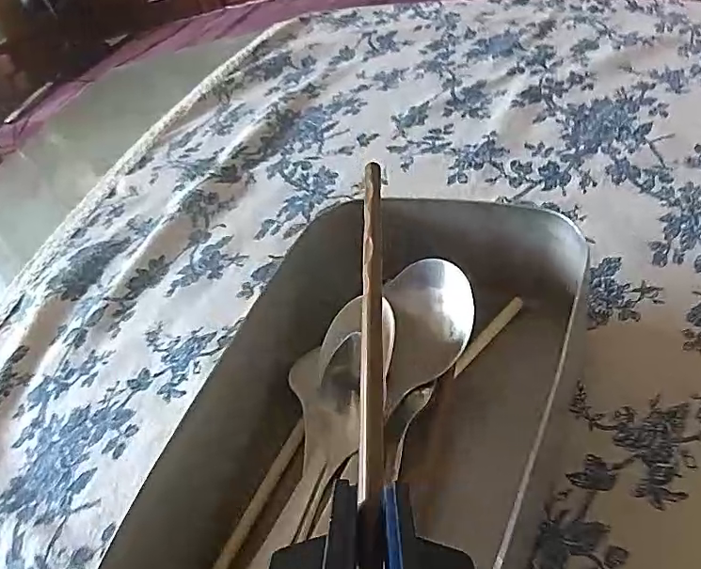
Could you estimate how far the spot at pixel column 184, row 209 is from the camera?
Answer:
Maybe 40.6 cm.
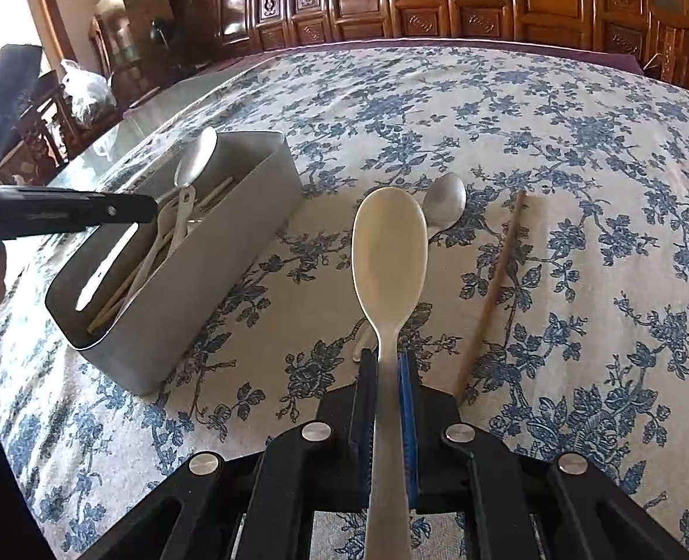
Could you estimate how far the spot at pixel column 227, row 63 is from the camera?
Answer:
Maybe 143.1 cm.
